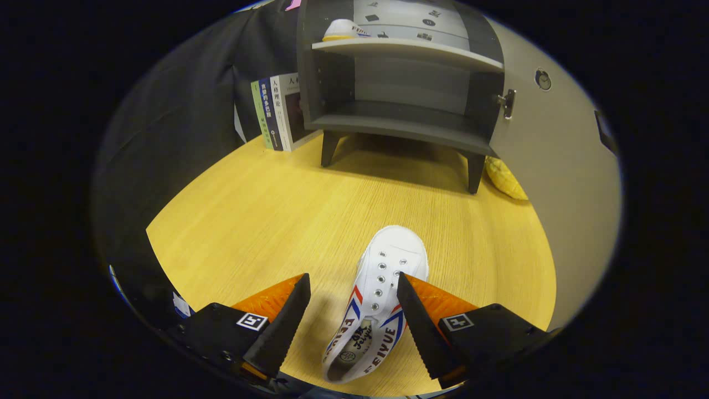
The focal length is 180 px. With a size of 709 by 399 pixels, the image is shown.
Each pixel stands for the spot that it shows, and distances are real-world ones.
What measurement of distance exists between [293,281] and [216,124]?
3.043 feet

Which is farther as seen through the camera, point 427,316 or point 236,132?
point 236,132

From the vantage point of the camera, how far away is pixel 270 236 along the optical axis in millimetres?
252

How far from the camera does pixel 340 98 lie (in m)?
0.39

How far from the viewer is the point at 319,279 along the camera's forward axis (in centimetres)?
20.5

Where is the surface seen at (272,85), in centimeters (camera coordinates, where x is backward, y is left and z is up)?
(-29.5, 20.4, 32.6)

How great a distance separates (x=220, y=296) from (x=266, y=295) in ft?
0.55

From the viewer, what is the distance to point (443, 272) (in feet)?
0.67

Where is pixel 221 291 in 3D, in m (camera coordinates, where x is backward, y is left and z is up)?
(-0.175, 0.197, -0.140)

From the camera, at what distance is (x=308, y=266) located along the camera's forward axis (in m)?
0.22

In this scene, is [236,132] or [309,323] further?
[236,132]

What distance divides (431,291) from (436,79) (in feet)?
1.89

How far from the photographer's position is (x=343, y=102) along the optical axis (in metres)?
0.42

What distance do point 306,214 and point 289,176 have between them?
0.14m

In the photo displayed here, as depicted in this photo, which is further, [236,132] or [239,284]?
[236,132]

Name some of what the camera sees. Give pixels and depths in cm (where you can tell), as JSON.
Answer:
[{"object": "wooden table", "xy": [266, 221], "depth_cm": 27.5}, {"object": "white canvas shoe", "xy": [383, 293]}, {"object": "dark grey shoe cabinet", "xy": [399, 72]}]

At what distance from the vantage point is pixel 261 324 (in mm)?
61

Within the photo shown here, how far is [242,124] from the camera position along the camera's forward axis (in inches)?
27.18
